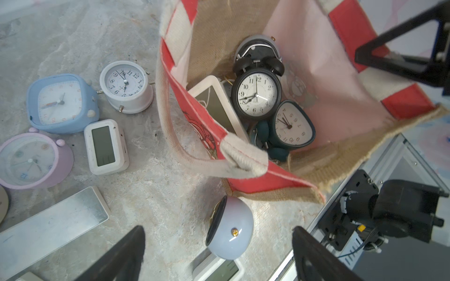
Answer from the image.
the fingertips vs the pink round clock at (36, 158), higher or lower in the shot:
lower
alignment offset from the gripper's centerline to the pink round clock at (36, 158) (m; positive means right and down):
(-0.301, 0.049)
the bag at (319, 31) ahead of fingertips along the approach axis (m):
0.197
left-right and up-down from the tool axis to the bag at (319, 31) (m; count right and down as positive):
(0.135, -0.118)
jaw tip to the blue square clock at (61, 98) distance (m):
0.350
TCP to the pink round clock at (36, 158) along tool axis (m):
0.156
